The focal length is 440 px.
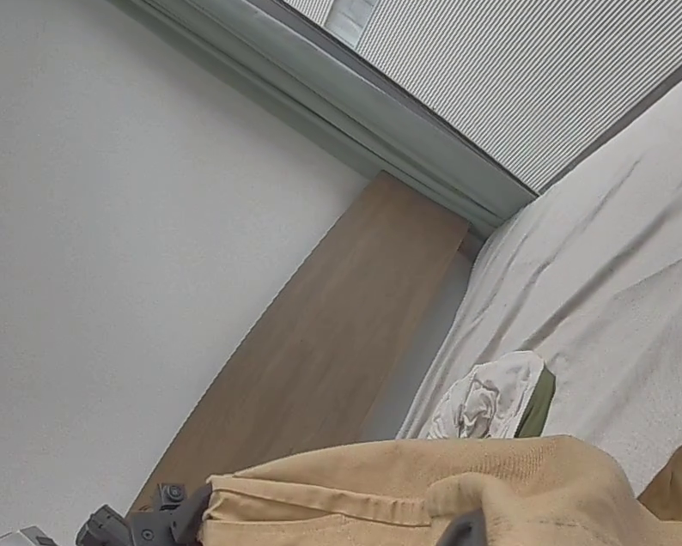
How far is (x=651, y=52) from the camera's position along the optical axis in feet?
3.042

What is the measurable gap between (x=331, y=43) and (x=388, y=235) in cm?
71.6

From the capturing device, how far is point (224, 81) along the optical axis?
1.697 meters

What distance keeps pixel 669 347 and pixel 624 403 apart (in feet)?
0.298

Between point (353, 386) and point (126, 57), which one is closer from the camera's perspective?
point (353, 386)

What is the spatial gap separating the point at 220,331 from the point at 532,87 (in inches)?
45.58

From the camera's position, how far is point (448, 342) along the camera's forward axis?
1.228 metres

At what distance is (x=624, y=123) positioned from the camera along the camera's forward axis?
1.094 m

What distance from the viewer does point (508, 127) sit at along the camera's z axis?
1348mm

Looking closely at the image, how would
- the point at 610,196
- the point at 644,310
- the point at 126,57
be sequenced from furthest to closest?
the point at 126,57 > the point at 610,196 > the point at 644,310

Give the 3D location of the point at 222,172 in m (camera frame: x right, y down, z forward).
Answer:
(-0.402, -0.330, 1.518)

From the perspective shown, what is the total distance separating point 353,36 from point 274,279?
867 millimetres

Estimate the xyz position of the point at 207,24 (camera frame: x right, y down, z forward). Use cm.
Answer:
(-51.8, -86.2, 151.4)

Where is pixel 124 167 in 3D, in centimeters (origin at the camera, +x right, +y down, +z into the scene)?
(-70.4, -32.6, 142.6)

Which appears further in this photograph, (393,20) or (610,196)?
(393,20)

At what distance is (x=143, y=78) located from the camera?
1615 millimetres

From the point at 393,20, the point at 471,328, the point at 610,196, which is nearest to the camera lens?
the point at 610,196

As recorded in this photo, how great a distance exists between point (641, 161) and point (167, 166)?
4.547 feet

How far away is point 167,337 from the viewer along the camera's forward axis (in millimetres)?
1220

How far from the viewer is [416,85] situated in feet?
4.785

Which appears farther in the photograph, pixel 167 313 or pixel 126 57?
pixel 126 57

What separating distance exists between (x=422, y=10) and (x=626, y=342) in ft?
3.942

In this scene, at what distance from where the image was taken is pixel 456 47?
4.203 ft
